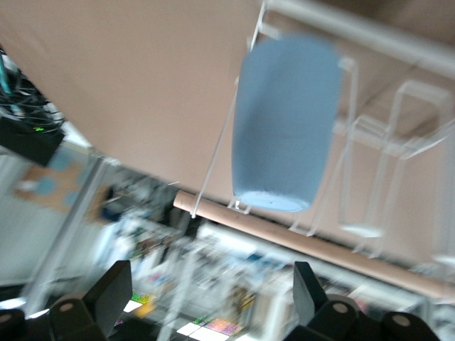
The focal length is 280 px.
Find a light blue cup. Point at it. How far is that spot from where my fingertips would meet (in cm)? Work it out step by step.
Where the fingertips would meet: at (212, 277), depth ≈ 16.4 cm
Light blue cup: at (284, 124), depth ≈ 16.5 cm
Ahead = object depth - fingertip depth = 16.5 - 16.4 = 0.1 cm
Right of the fingertips ≈ 4.3 cm
Down from the fingertips ≈ -9.1 cm
Straight-line distance = √(ahead² + right² + down²) = √(0.1² + 4.3² + (-9.1)²) = 10.1 cm
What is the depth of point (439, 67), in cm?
23.2
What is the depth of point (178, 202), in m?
0.22
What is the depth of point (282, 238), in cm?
21.6
